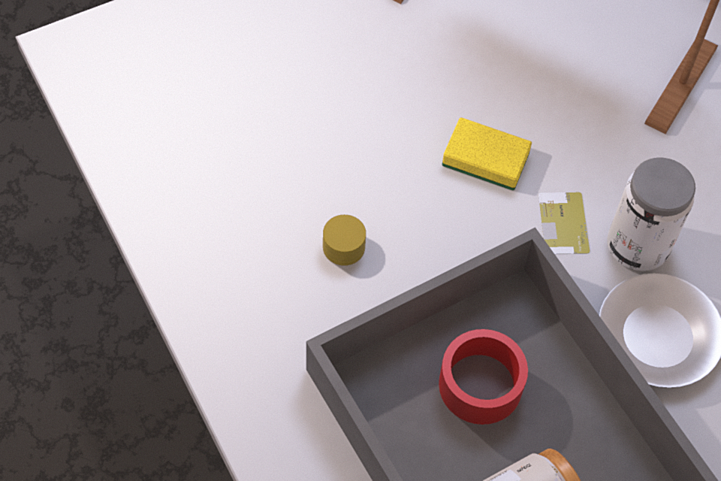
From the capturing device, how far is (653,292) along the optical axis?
160.7 cm

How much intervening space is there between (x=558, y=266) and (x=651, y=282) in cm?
13.4

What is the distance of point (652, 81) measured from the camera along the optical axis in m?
1.773

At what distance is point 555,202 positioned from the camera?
1.676 metres

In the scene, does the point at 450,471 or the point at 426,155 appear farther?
the point at 426,155

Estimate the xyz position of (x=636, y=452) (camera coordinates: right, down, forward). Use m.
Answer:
(0.306, 0.235, 1.516)

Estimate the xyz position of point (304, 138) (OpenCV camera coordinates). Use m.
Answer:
(-0.070, -0.127, 1.712)

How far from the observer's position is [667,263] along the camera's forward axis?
1.640 metres

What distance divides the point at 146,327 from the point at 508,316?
112.8 centimetres

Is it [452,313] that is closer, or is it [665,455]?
[665,455]

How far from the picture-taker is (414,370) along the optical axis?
5.107ft

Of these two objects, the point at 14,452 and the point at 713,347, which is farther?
the point at 14,452

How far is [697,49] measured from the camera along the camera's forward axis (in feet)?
5.556

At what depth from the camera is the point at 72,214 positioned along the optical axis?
267.9 cm

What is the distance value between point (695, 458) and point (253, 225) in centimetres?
58.1

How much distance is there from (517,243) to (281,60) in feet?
1.393

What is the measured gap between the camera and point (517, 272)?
1.624 meters
